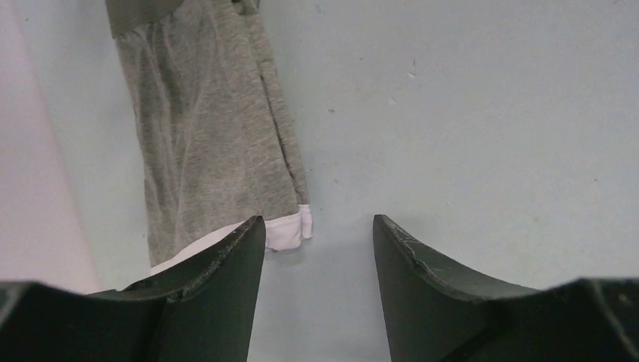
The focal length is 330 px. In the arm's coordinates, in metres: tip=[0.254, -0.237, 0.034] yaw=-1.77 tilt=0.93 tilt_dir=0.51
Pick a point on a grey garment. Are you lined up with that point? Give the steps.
Grey garment: pixel (224, 170)
Where the gripper would land if lowered vertically: (348, 211)
Offset right in the image ≈ -0.089 m
Offset up in the image ≈ 0.013 m
Image right, in the arm's axes = (cos(yaw), sin(yaw)) = (cos(-1.77), sin(-1.77)) = (-0.198, -0.980)
Image up, in the arm's axes = (-sin(yaw), cos(yaw)) = (0.980, -0.198)
Move = offset right * image right + offset up * image up = -0.089 * (-0.198, -0.980) + 0.013 * (0.980, -0.198) = (0.030, 0.085) m
New position = tip + move = (0.254, -0.237) + (0.030, 0.085) = (0.284, -0.152) m
Length of the move = sqrt(0.030^2 + 0.085^2) = 0.090 m
Lined up (within 0.02 m)? 0.090 >= 0.02, so no
